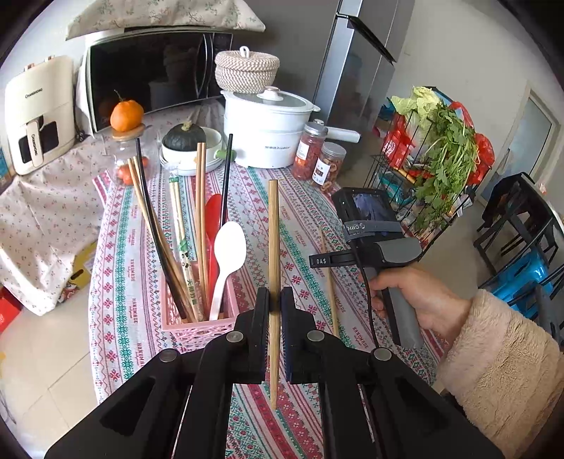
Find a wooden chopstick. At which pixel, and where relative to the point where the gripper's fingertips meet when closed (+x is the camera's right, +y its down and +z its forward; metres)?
(273, 244), offset (-0.001, -0.031, 0.013)

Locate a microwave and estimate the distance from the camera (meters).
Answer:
(155, 71), 0.387 meters

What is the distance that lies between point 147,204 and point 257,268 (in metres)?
0.218

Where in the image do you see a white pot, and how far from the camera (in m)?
[268,127], 0.449 m

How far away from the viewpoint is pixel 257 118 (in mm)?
432

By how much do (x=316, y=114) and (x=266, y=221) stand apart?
0.492 m

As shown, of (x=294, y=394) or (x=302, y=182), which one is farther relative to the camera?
(x=302, y=182)

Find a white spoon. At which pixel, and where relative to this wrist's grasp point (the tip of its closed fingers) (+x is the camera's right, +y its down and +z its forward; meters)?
(228,254), offset (-0.047, -0.018, 0.083)

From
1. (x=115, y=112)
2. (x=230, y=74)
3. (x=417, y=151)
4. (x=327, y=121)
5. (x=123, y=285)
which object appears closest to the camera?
(x=123, y=285)

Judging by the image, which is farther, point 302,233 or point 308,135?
point 308,135

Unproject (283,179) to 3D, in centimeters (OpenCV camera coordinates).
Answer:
(1.9, -15.1, 54.2)

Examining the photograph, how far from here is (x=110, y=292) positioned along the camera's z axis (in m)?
0.265

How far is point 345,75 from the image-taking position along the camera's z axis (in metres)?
0.547

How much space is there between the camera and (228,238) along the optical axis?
0.208m

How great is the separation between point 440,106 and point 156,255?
2.167ft

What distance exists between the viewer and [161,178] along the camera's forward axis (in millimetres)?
462

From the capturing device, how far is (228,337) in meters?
0.075

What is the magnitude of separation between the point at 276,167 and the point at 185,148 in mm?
240

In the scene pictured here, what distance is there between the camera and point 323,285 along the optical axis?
35.4 cm

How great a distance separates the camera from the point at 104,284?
26.8cm

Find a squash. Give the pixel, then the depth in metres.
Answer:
[187, 141], 0.425 metres

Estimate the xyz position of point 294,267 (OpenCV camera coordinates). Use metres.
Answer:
(0.033, 0.050, 0.370)

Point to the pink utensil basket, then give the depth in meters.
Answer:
(197, 328), 0.190 meters
